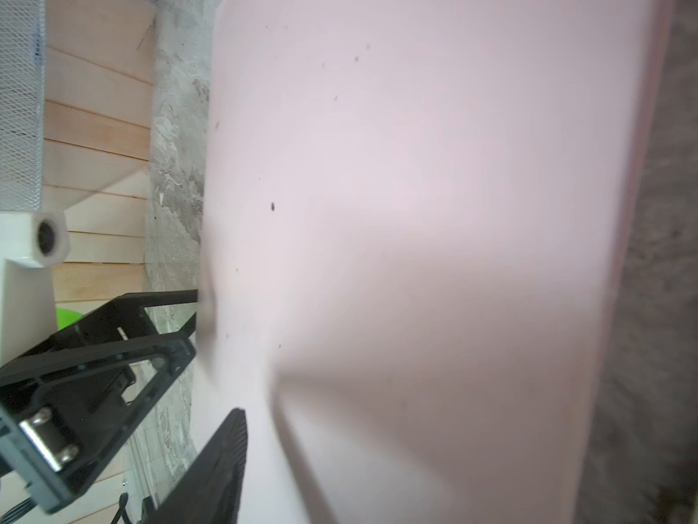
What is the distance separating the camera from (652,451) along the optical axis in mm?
75

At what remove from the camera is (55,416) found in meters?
0.125

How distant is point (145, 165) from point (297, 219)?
56.2cm

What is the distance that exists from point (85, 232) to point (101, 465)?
0.498 metres

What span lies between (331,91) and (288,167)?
0.106 ft

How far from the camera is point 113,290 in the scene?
510mm

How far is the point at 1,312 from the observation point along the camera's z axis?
0.140 meters

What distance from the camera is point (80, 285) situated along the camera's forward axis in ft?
1.551

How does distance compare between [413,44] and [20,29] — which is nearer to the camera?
[413,44]

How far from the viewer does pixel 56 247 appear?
16.6cm

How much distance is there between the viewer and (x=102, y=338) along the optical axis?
0.623ft

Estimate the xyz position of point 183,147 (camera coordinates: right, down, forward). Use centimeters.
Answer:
(-19.5, -12.6, 32.1)

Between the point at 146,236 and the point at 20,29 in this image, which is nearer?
the point at 20,29

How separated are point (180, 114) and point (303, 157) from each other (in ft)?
1.048

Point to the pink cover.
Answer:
[417,227]

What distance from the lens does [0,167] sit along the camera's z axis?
1.038ft

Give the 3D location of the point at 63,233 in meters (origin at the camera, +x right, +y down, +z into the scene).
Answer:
(-0.186, -0.017, 0.170)

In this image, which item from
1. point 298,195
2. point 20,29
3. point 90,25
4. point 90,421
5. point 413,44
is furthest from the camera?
point 90,25
